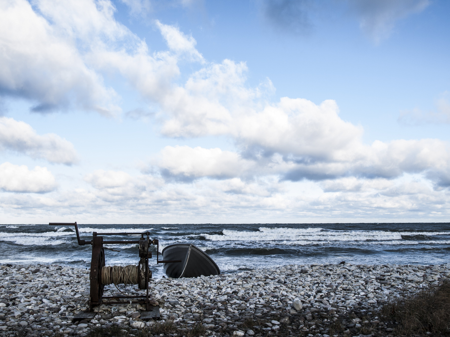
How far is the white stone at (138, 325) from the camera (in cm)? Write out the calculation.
Edges: (129, 324), (144, 325)
Real span: about 34.3 cm
Span in pixels = sqrt((144 - 129)^2 + (325 - 324)^2) = 15 px
Focal length: about 280 px
Depth = focal length * real span / span in pixels = 280 * 34.3 / 15 = 640.3 cm
